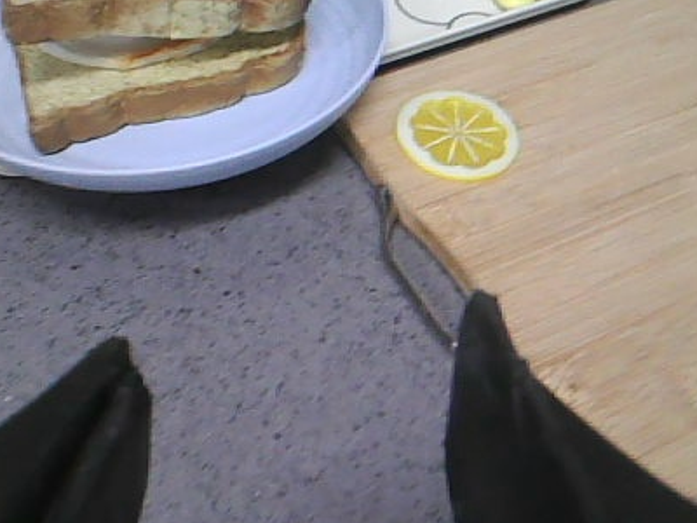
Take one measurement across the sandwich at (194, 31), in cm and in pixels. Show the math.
Real size ~ 13.7 cm
Edges: (10, 38), (304, 28)
Size in the image = sqrt((304 - 10)**2 + (38 - 28)**2) = 294 px
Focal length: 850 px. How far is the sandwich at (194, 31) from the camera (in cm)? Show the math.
Depth = focal length * real size / size in the image = 850 * 13.7 / 294 = 39.6 cm
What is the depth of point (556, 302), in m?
0.352
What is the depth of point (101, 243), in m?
0.386
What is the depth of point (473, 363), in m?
0.117
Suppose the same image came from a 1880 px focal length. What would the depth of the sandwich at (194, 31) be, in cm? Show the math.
Depth = focal length * real size / size in the image = 1880 * 13.7 / 294 = 87.6 cm
